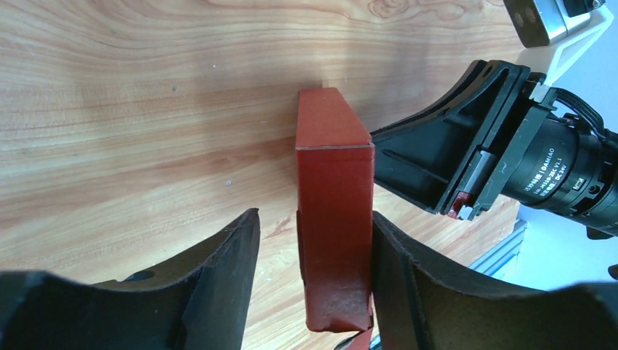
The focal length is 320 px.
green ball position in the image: green ball not found
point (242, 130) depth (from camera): 197 millimetres
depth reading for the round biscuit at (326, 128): no round biscuit in this image
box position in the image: (336, 189)
